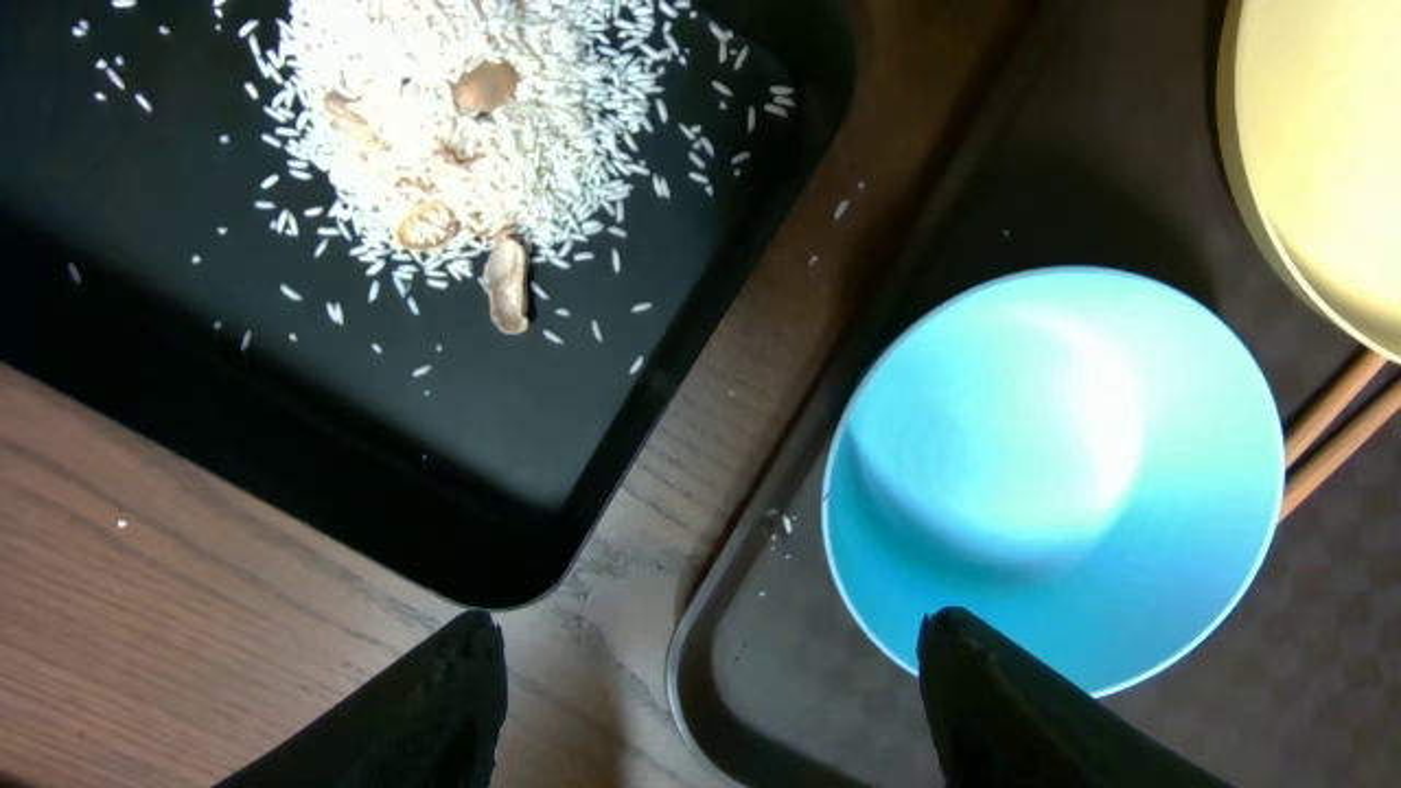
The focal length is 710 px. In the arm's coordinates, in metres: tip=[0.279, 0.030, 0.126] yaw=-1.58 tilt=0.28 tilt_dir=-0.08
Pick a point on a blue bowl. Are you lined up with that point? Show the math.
Blue bowl: at (1054, 484)
Going straight down, the gripper lands at: (694, 425)
Offset right in the picture ≈ 0.115 m
Offset up in the picture ≈ -0.017 m
Picture right, in the arm's axes = (cos(yaw), sin(yaw)) = (cos(-1.58), sin(-1.58)) = (-0.009, -1.000)
Picture up, in the arm's axes = (-sin(yaw), cos(yaw)) = (1.000, -0.009)
Move = offset right · picture right + offset up · picture up = 0.115 · (-0.009, -1.000) + (-0.017) · (1.000, -0.009) = (-0.018, -0.115) m
Target = tip + move = (0.279, 0.030) + (-0.018, -0.115) = (0.261, -0.085) m
Distance to move = √((-0.018)² + (-0.115)²) = 0.116 m
Lined up (within 0.02 m)? 0.116 ≥ 0.02, so no
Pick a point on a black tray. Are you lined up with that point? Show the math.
Black tray: at (454, 467)
Going straight down, the gripper lands at: (694, 425)
Offset right in the picture ≈ -0.078 m
Offset up in the picture ≈ -0.015 m
Picture right, in the arm's axes = (cos(yaw), sin(yaw)) = (cos(-1.58), sin(-1.58)) = (-0.009, -1.000)
Picture up, in the arm's axes = (-sin(yaw), cos(yaw)) = (1.000, -0.009)
Move = offset right · picture right + offset up · picture up = -0.078 · (-0.009, -1.000) + (-0.015) · (1.000, -0.009) = (-0.014, 0.078) m
Target = tip + move = (0.279, 0.030) + (-0.014, 0.078) = (0.265, 0.108) m
Distance to move = √((-0.014)² + 0.078²) = 0.079 m
Lined up (within 0.02 m)? 0.079 ≥ 0.02, so no
